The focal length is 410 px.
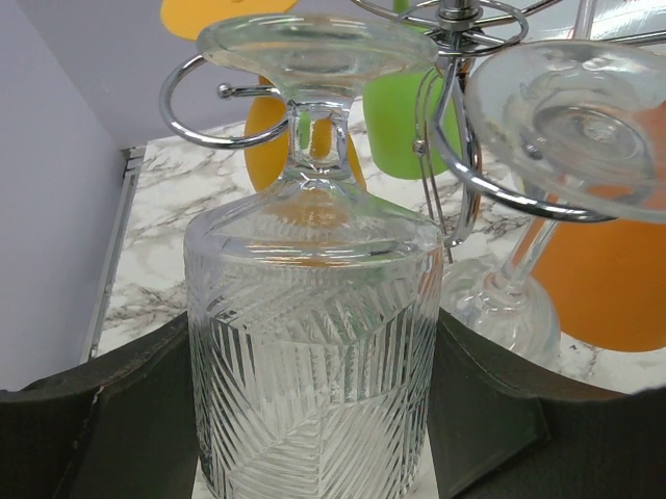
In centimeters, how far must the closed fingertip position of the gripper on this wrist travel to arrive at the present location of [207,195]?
50.5

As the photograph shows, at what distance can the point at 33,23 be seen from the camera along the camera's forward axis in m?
0.559

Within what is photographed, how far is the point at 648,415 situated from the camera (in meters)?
0.038

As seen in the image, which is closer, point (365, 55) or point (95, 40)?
point (365, 55)

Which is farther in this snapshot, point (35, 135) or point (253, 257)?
point (35, 135)

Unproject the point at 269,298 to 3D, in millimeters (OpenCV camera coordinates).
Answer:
(-13, 9, 81)

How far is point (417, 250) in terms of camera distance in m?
0.091

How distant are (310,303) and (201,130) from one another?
28.41 inches

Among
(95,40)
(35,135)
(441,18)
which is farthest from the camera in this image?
(95,40)

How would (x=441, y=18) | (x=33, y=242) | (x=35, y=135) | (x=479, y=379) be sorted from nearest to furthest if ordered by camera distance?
(x=479, y=379) → (x=441, y=18) → (x=33, y=242) → (x=35, y=135)

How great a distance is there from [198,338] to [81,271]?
1.818ft

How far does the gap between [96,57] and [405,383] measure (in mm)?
714

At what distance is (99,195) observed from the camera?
63.6 centimetres

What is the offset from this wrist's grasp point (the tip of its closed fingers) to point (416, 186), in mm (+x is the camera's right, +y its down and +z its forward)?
(118, -113, 415)

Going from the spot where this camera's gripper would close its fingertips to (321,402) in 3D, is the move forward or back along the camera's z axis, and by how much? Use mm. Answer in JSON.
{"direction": "back", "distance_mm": 63}

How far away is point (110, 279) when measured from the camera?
1.785 ft

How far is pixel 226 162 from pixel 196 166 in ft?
0.165

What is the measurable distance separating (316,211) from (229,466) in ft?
0.208

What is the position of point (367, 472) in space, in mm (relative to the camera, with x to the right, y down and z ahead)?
(7, 51, 94)

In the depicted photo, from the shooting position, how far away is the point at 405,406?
0.313 ft

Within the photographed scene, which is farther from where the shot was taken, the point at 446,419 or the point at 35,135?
the point at 35,135

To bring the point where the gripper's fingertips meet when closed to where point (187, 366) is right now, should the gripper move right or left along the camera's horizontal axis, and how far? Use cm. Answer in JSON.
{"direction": "left", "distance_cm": 3.1}

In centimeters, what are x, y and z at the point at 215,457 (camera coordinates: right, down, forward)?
(-2.9, 5.0, 9.9)

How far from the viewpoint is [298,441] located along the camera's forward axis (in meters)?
0.089

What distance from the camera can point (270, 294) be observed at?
81mm

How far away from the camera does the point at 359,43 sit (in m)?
0.082
